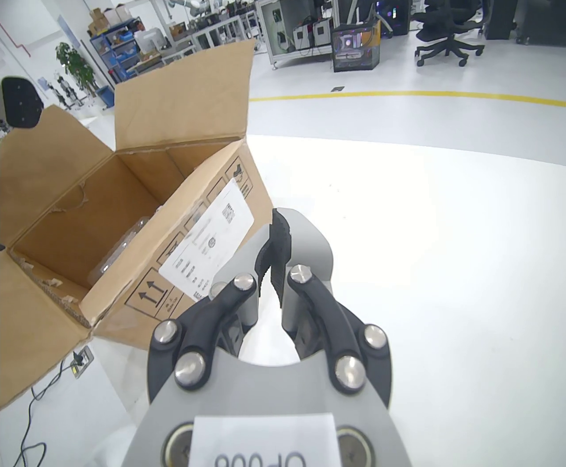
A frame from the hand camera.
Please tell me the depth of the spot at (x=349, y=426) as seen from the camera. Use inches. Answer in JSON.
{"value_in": 1.7}

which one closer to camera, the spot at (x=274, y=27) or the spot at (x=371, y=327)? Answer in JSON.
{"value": "spot at (x=371, y=327)"}

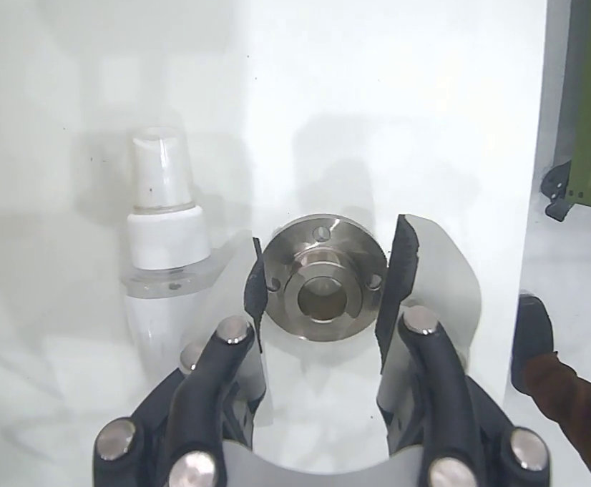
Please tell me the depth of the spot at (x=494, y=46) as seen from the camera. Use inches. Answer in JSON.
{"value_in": 4.6}

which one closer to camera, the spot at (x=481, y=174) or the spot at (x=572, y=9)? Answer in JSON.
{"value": "spot at (x=481, y=174)"}

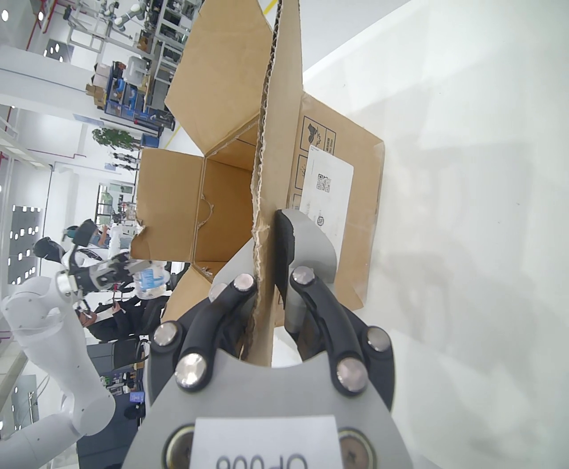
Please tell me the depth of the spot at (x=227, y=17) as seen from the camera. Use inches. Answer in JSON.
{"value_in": 7.0}

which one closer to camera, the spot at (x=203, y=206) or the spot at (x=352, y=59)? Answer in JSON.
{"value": "spot at (x=352, y=59)"}

